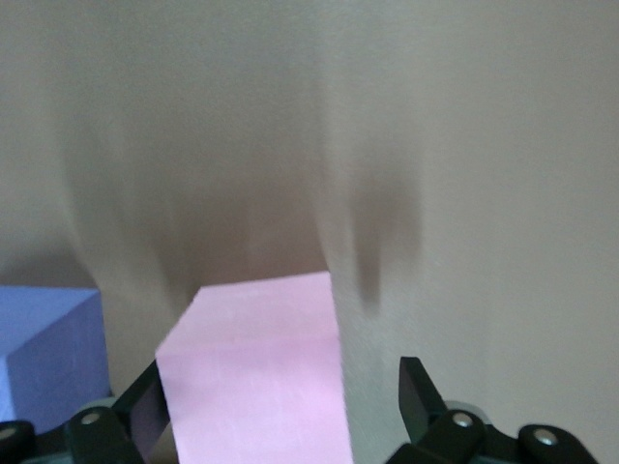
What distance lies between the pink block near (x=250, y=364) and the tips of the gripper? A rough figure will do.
approx. 5 cm

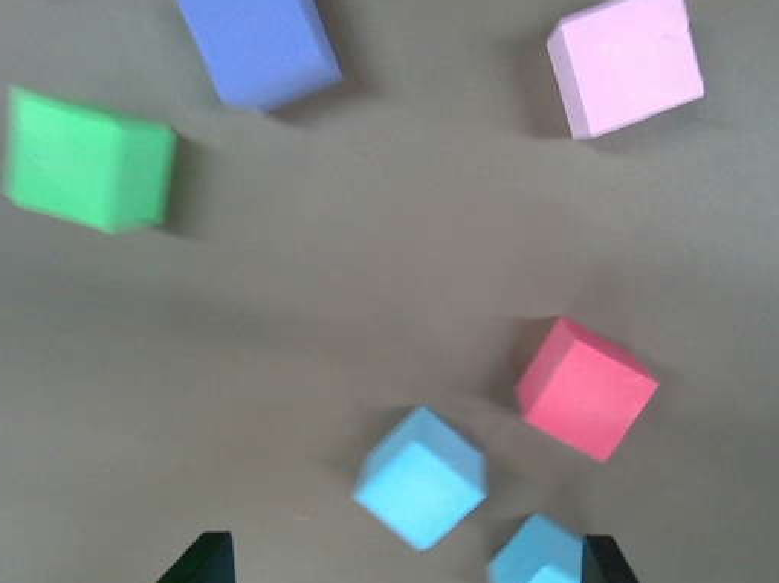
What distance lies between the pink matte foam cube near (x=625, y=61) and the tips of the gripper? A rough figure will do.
approx. 27 cm

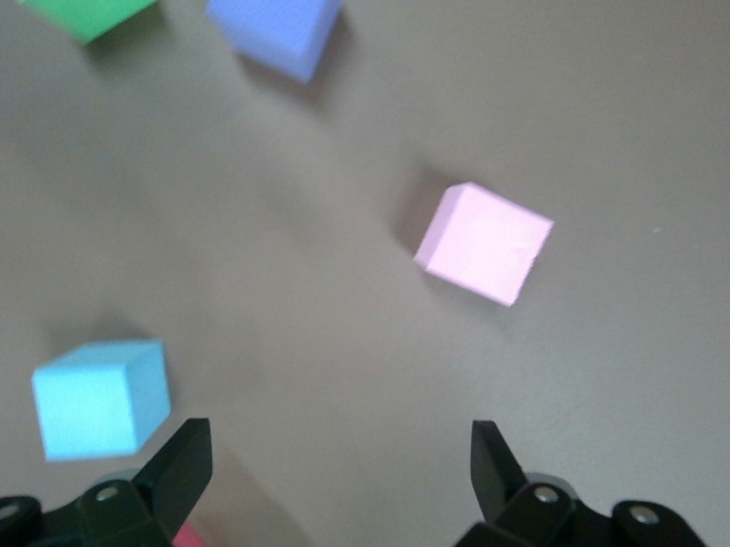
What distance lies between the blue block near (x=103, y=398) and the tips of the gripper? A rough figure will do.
approx. 21 cm

